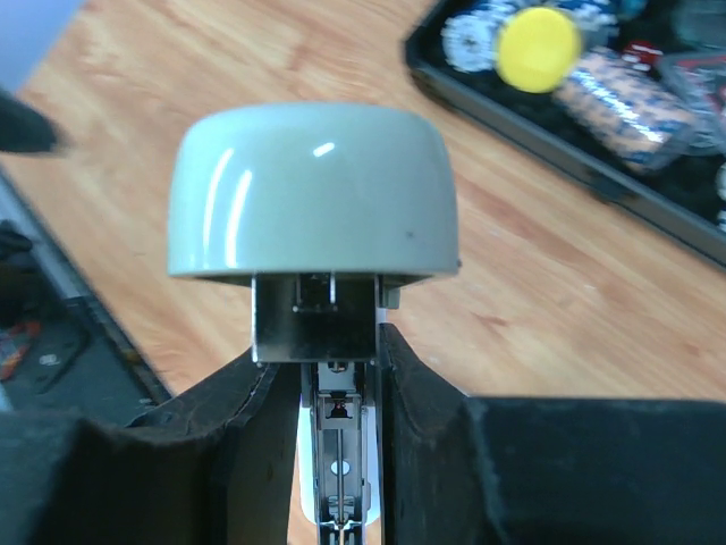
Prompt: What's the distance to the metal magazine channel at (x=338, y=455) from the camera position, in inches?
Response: It's roughly 4.7 inches from the lens.

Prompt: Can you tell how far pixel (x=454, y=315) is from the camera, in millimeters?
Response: Roughly 325 millimeters from the viewpoint.

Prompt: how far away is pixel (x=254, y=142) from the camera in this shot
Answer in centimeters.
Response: That's 8.4 centimeters.

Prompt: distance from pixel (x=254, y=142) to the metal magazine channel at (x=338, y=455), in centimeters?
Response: Roughly 7.8 centimeters.

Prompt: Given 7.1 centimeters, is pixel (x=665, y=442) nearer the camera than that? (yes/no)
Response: Yes

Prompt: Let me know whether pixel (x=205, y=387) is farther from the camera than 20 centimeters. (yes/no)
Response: No

